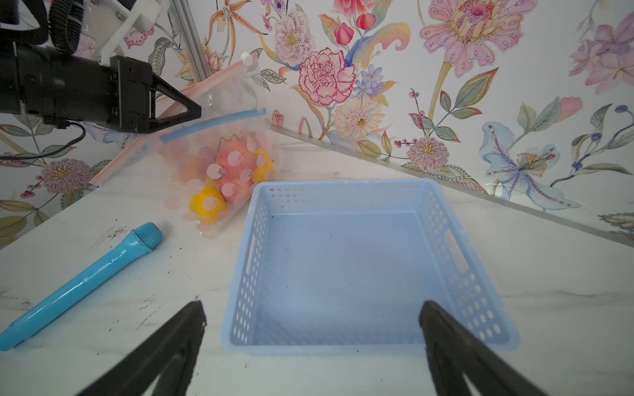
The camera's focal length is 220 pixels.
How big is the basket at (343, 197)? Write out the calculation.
Real span: about 33.9 cm
Edges: (234, 271), (482, 265)
Span in pixels = sqrt((482 - 234)^2 + (271 - 265)^2) = 248 px
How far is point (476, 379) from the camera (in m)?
0.07
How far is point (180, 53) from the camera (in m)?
0.69
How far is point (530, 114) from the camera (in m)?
0.41
